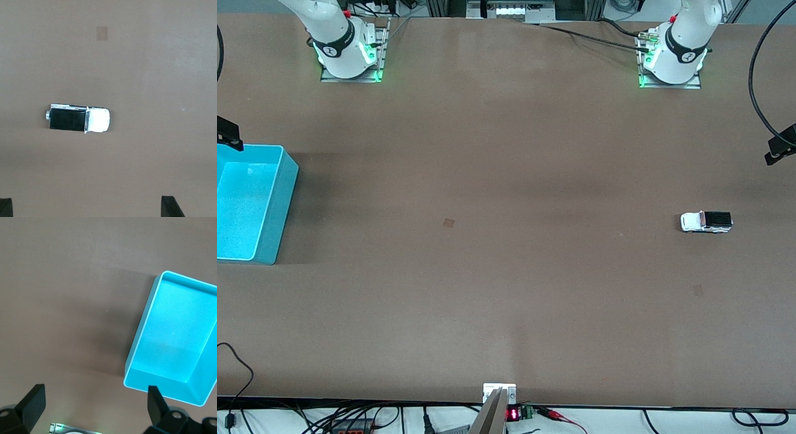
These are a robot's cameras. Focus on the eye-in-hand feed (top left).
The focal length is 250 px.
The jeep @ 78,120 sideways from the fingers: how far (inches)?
Left: 1.7 inches
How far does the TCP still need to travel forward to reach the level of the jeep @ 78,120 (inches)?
About 13.6 inches
